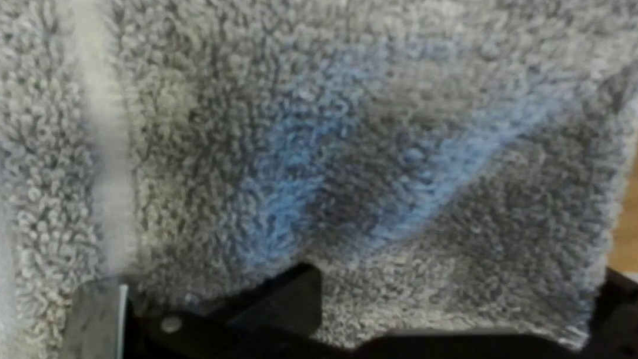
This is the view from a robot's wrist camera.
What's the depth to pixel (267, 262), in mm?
About 121 millimeters.
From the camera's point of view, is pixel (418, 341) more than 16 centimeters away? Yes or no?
No.
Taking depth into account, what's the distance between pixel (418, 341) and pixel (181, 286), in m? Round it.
About 0.07 meters.
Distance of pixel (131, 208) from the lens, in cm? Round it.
About 11 centimeters.
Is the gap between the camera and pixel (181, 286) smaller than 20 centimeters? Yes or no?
Yes.
